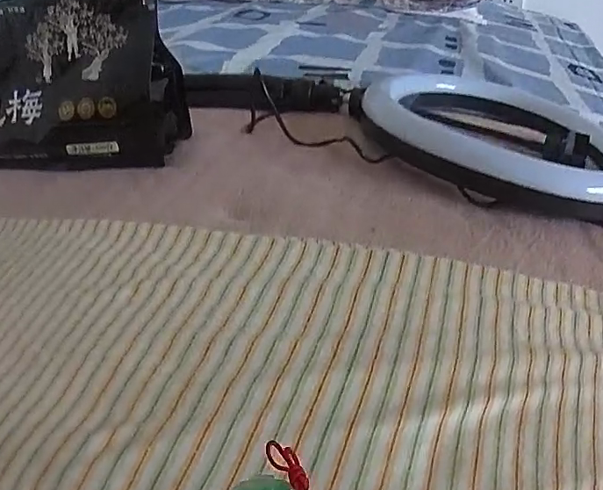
The depth of the spot at pixel (545, 183) is 342 millimeters.
Seen from the camera, the spot at pixel (154, 338) lies at a depth of 252 millimeters.
In this image, the depth of the spot at pixel (198, 205) is roughly 360 millimeters.
The estimated depth of the spot at pixel (498, 385) from the camera is 232 millimeters.
The real-world distance between the spot at pixel (236, 294) and the spot at pixel (112, 97) is approximately 202 millimeters.
Between the spot at pixel (236, 294) and the spot at pixel (399, 16), the nearer to the camera turns out to be the spot at pixel (236, 294).
The camera is separated from the spot at pixel (112, 97) by 380 millimeters.
